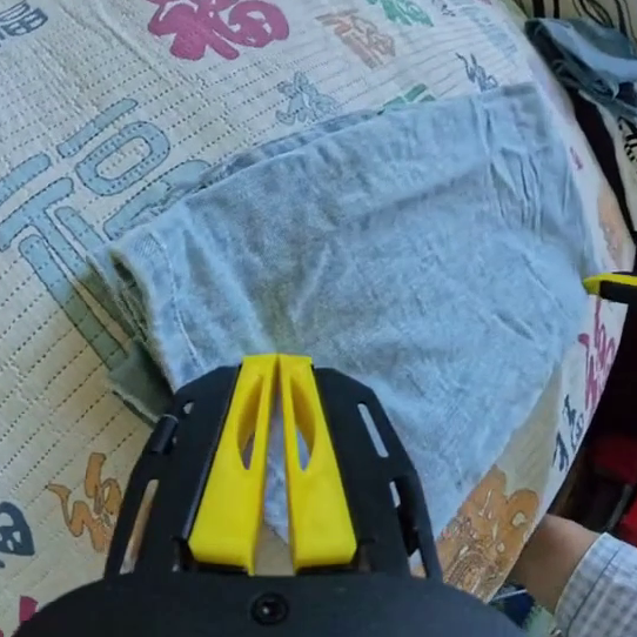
How far back from the lens is the spot at 4,436? I need it in centimeters. Leave out the unit.
11.4

How far back from the lens is the spot at 497,473? I need it in centimeters. Leave out the unit.
28.9

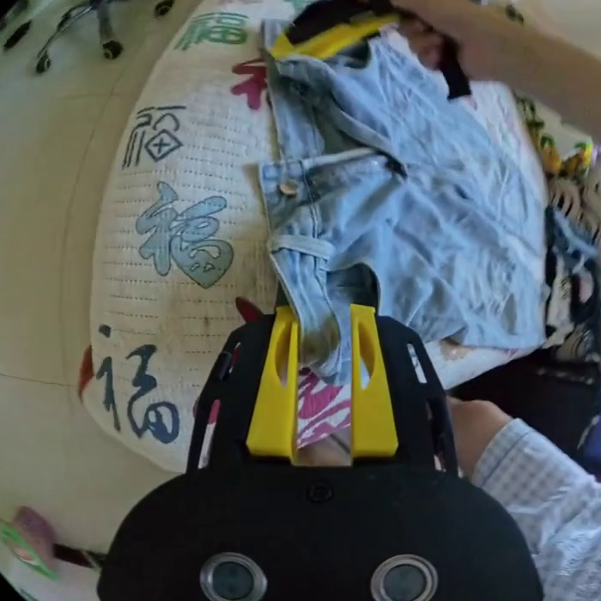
How far back from the lens is the spot at 204,258? I need it in centimeters. Leave out the unit.
17.3

How far back from the lens is the spot at 165,232? I need it in centimeters. Leave out the unit.
16.1

